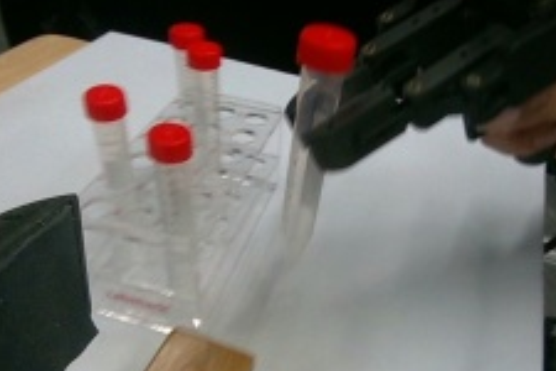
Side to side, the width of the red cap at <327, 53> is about 2.0 cm.
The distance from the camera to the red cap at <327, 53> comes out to 19.6 cm.
